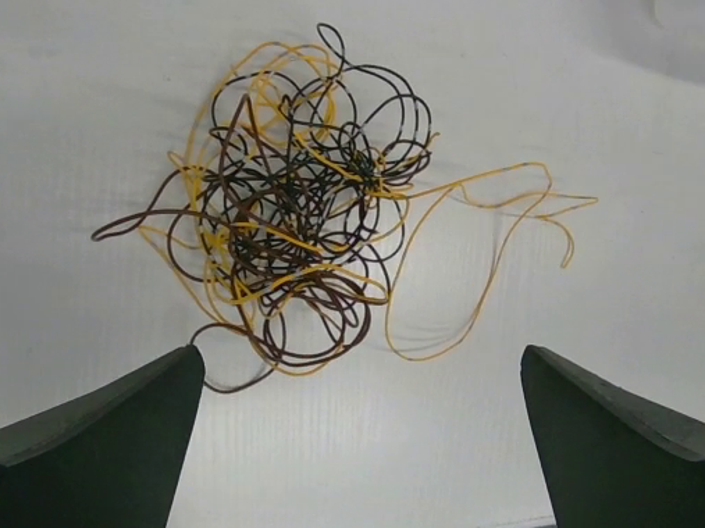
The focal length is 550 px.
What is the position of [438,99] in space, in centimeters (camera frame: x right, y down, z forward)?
(4.9, -9.7, 32.8)

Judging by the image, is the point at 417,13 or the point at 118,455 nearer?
the point at 118,455

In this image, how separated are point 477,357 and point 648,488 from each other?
0.904 ft

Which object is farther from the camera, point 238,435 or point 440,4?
point 440,4

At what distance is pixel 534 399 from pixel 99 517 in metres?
0.10

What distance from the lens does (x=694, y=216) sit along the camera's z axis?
410 mm

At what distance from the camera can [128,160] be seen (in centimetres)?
27.1

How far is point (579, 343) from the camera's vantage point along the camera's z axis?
14.97 inches

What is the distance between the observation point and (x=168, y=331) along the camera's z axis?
0.28 meters

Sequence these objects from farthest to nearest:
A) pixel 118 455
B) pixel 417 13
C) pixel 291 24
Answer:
pixel 417 13, pixel 291 24, pixel 118 455

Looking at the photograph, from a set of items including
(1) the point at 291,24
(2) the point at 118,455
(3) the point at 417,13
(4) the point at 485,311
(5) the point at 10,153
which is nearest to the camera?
(2) the point at 118,455

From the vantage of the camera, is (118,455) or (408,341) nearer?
(118,455)

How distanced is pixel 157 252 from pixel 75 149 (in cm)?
6.1

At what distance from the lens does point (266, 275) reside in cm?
28.1

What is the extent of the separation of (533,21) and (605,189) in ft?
0.40

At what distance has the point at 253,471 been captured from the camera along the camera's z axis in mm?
306

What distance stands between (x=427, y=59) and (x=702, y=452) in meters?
0.29

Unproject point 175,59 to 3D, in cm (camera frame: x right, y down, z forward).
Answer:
(-9.0, -10.2, 27.6)

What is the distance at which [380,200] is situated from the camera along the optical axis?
31.9cm

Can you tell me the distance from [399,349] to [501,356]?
76 mm

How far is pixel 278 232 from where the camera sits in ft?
0.84

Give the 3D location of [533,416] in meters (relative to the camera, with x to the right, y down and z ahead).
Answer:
(0.046, 0.039, 0.136)

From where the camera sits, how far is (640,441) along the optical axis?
0.269ft
